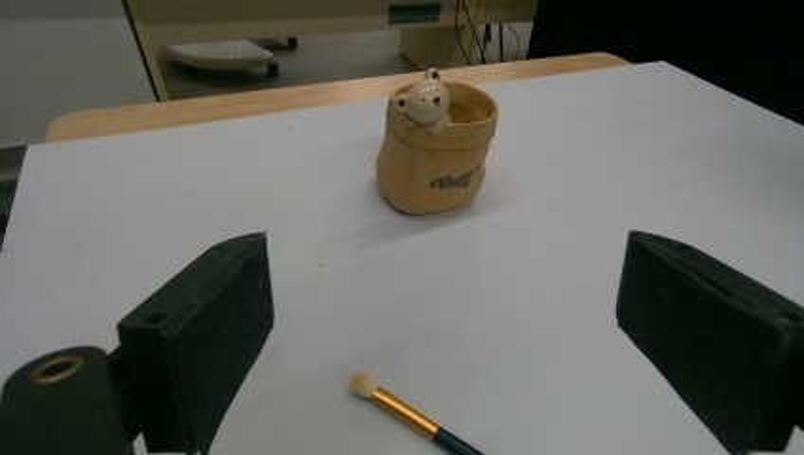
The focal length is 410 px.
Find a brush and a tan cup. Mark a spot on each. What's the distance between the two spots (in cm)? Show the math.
Brush: pixel (366, 389), depth ~ 20.9 cm
Tan cup: pixel (431, 167), depth ~ 28.6 cm
Offset across the image ~ 13.0 cm
Depth offset = 28.6 - 20.9 = 7.7 cm
Total distance = sqrt(offset across the image**2 + depth offset**2) = sqrt(13.0**2 + 7.7**2) = 15.1 cm
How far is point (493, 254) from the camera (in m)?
0.294
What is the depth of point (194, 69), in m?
1.778
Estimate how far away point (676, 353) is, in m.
0.080
